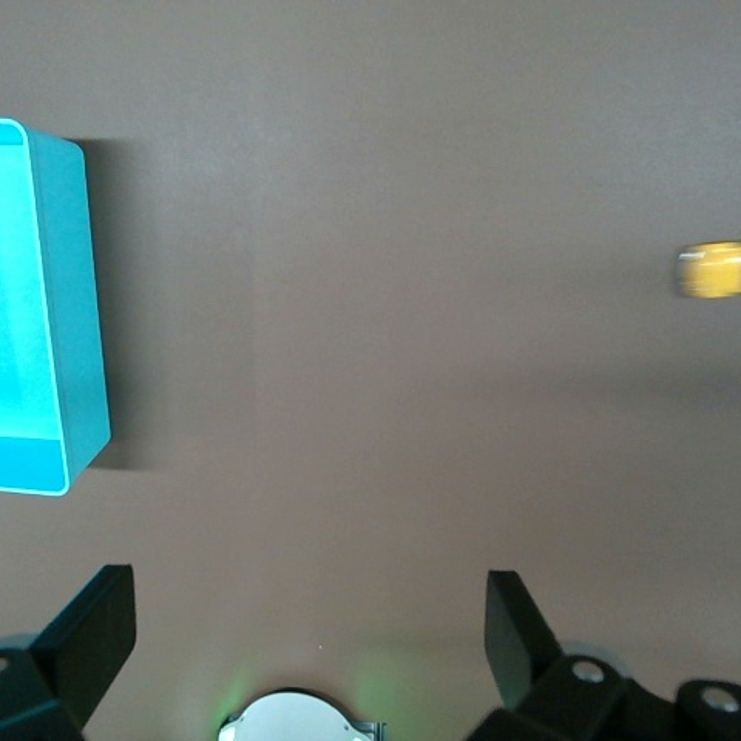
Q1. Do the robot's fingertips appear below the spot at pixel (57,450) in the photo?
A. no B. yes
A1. B

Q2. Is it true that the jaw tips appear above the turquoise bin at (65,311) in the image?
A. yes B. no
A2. B

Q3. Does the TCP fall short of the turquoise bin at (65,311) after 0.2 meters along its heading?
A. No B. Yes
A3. B

